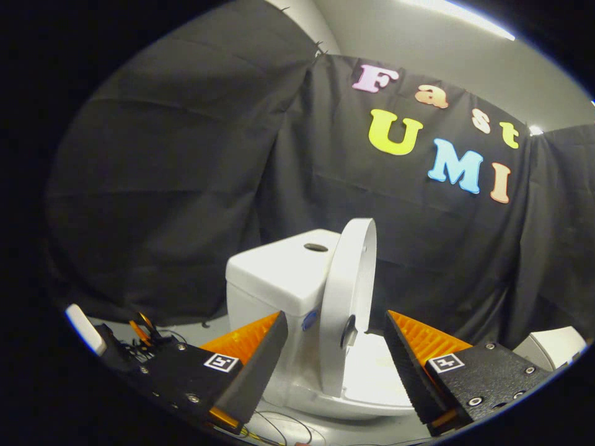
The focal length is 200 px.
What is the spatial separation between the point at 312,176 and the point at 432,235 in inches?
29.55

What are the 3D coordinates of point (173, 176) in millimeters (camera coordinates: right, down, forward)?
(-534, -223, 713)

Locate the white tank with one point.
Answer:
(276,278)

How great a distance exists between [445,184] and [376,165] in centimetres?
41.9

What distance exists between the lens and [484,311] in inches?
27.76

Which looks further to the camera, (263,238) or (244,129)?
(263,238)

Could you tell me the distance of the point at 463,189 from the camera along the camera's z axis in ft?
2.808

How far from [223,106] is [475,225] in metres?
1.527

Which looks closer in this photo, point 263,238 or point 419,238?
point 419,238

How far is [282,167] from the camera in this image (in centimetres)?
107.6

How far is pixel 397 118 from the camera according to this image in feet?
3.207

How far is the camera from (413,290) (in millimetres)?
934

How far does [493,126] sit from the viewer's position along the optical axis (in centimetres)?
78.2

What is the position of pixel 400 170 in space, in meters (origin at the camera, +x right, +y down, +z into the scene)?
(0.540, -0.334, 0.958)

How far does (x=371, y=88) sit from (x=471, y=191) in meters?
1.036

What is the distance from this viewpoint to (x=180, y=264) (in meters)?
0.791

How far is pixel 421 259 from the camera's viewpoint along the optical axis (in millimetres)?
920
